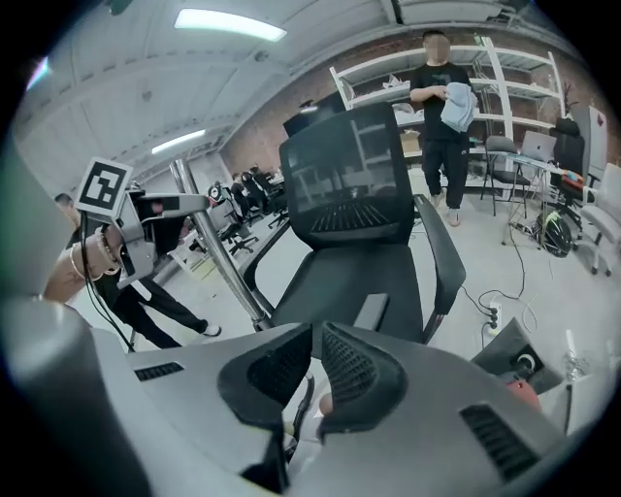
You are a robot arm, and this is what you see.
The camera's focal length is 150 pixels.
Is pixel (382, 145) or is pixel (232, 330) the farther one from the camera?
pixel (232, 330)
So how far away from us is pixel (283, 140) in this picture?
305.0 cm
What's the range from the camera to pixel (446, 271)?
19.7 cm
